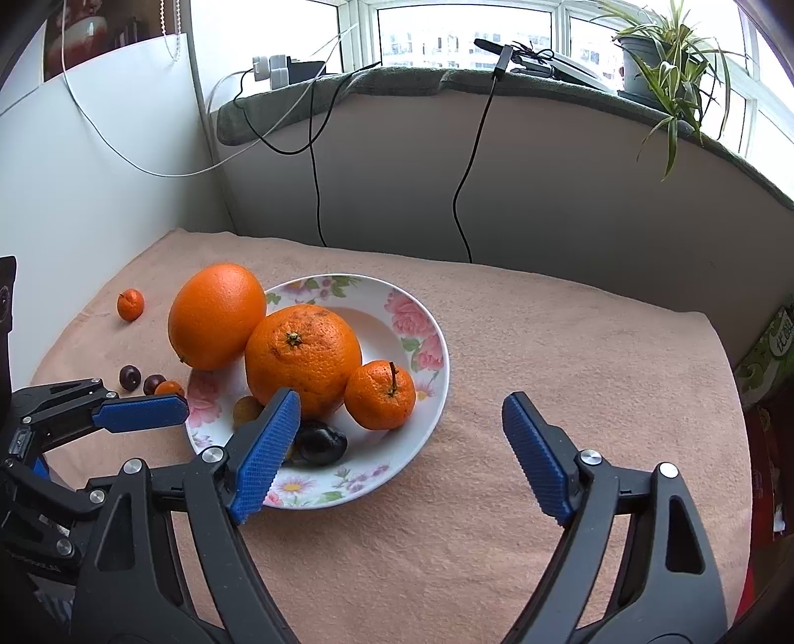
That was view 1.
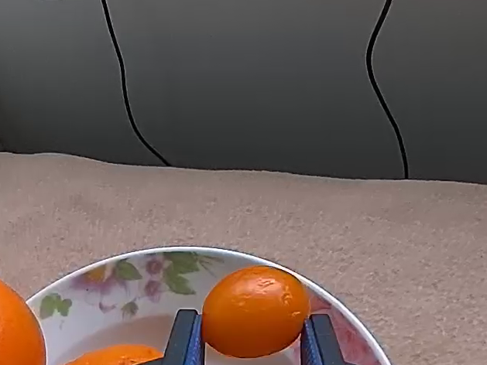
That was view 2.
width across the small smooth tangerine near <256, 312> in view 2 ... 1in.
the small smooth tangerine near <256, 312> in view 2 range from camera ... 5in.
